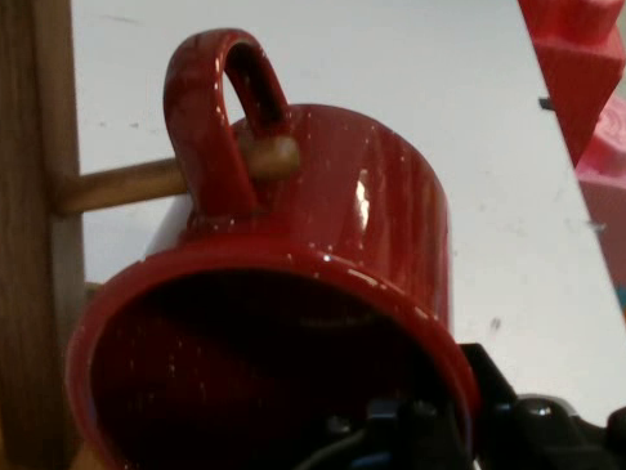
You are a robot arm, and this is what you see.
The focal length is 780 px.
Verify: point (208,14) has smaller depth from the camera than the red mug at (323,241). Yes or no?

no

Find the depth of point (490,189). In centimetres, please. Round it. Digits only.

47

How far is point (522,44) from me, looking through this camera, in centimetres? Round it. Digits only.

61

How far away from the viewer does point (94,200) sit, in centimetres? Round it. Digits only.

20

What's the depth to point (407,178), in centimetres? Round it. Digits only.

19

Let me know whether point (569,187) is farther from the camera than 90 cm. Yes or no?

no

